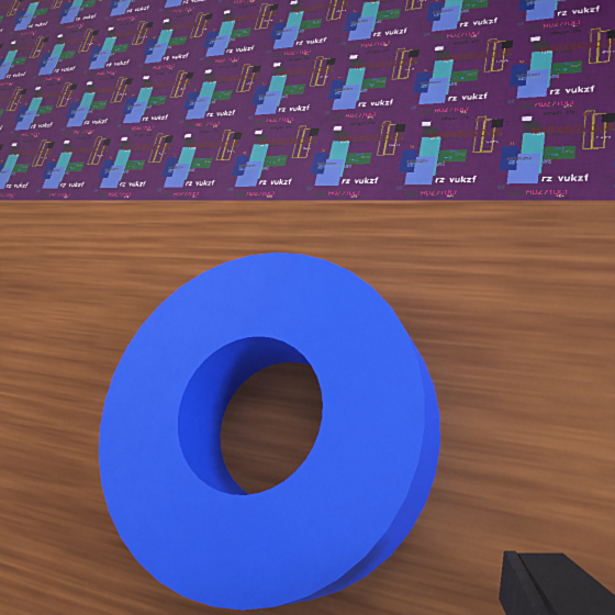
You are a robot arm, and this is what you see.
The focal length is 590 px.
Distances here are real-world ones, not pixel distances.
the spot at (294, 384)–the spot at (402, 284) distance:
0.03 m
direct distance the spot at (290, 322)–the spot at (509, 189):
1.00 m
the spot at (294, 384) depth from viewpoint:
0.14 m
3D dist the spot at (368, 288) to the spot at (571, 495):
0.05 m
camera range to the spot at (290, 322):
0.12 m
